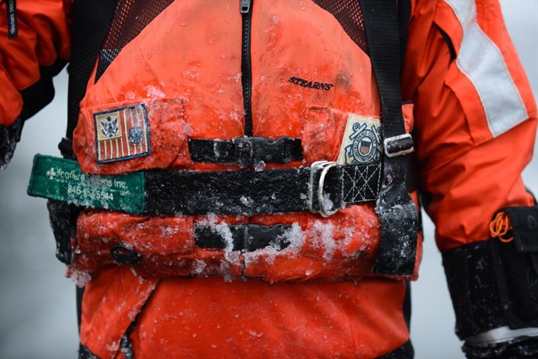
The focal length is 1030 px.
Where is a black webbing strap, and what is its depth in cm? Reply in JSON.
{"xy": [259, 189], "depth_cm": 110.5}
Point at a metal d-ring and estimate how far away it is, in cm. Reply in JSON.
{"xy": [321, 191], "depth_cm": 109.0}
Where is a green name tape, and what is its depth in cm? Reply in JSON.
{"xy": [85, 185], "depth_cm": 116.0}
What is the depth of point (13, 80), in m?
1.191
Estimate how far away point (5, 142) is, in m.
1.198
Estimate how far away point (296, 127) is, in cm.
111.3
